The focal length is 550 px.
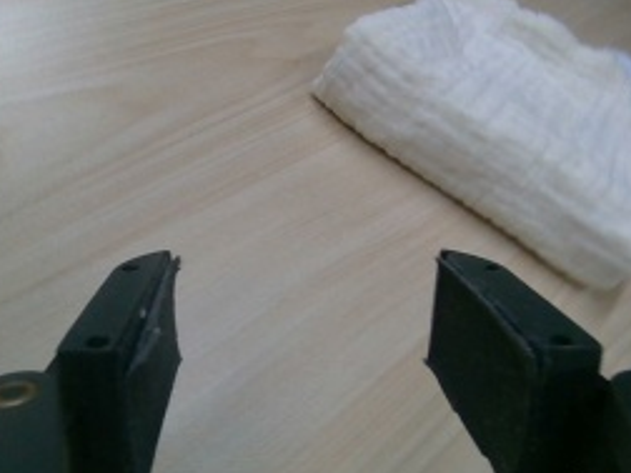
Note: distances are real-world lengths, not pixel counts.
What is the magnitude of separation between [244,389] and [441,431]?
65 millimetres

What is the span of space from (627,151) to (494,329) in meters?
0.225

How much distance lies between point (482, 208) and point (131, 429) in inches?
7.78

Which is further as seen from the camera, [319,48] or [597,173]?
[319,48]

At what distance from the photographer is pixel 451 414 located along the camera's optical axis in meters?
0.180

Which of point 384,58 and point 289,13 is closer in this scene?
point 384,58

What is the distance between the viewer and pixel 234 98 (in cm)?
23.2

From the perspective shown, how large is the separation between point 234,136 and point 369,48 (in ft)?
0.233

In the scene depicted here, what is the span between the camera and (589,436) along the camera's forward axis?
0.246 ft

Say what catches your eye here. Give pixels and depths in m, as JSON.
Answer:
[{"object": "cloth", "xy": [512, 146], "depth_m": 0.236}]

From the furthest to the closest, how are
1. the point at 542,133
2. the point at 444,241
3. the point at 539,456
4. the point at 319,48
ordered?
the point at 319,48 > the point at 542,133 > the point at 444,241 > the point at 539,456

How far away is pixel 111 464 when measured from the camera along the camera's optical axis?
67mm

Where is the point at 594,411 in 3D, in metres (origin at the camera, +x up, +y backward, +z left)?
(-0.023, -0.074, -0.036)

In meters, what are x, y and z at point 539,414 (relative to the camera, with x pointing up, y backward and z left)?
(-0.024, -0.075, -0.029)

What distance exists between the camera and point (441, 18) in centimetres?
26.1

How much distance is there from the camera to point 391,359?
0.184 metres

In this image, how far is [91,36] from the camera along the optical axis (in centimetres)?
22.6

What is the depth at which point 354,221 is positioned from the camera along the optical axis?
21.4 centimetres
